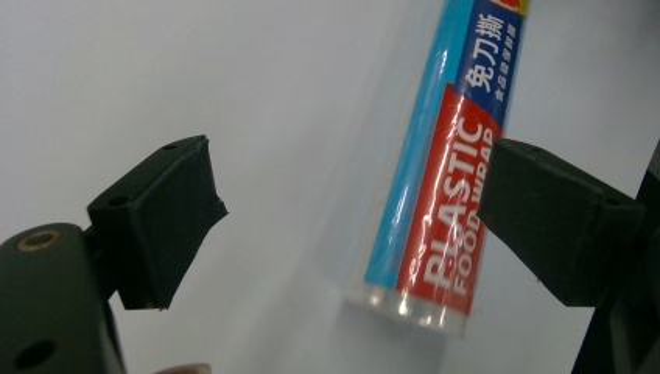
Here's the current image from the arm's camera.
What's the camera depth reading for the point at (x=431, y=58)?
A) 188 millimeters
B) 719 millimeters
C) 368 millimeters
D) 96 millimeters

A

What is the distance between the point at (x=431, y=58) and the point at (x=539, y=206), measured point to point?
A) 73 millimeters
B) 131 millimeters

B

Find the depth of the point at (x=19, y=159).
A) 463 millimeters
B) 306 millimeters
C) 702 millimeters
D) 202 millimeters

D

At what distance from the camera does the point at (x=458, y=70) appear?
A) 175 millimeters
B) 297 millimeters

A

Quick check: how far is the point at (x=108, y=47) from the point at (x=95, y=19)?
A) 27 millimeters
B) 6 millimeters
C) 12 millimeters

A

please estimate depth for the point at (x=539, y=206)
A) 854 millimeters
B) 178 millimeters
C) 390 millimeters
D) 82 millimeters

D

